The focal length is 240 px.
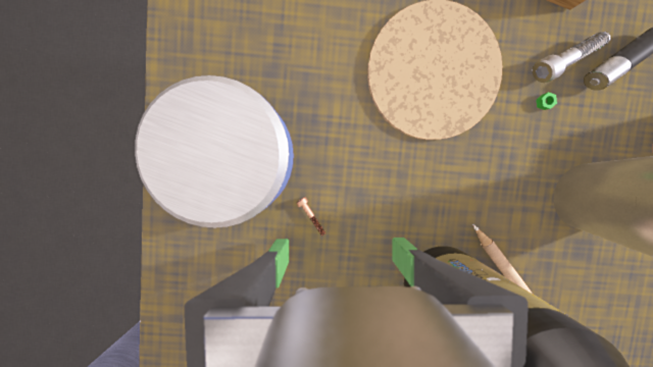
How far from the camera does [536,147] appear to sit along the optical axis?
17.2 centimetres

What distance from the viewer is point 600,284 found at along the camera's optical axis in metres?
0.182

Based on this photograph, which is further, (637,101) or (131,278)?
(131,278)

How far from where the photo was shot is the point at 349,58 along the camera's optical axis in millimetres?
164

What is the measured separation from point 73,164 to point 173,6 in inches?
42.46

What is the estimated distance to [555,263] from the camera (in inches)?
7.07

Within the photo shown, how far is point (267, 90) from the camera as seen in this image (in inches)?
6.45

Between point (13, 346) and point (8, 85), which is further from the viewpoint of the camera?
point (13, 346)

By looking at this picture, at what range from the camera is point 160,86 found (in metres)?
0.162

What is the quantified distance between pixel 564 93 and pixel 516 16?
63 mm

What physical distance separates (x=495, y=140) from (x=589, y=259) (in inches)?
4.59

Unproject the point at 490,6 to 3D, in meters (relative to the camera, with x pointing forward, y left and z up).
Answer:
(0.163, -0.111, 0.120)

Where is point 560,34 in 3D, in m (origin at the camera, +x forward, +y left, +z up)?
(0.166, -0.161, 0.103)

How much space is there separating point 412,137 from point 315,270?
0.117m

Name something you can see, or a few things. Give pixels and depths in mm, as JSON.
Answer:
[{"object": "bolt", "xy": [310, 215], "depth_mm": 166}, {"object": "can", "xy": [212, 151], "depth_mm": 132}, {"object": "pen", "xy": [499, 259], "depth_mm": 170}, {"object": "battery", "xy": [620, 62], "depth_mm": 155}, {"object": "nut", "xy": [549, 99], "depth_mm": 168}, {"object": "coaster", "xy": [435, 69], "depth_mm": 162}]

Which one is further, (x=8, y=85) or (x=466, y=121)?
(x=8, y=85)

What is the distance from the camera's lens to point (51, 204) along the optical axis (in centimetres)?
87.8

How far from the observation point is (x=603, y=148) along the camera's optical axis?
0.569 ft
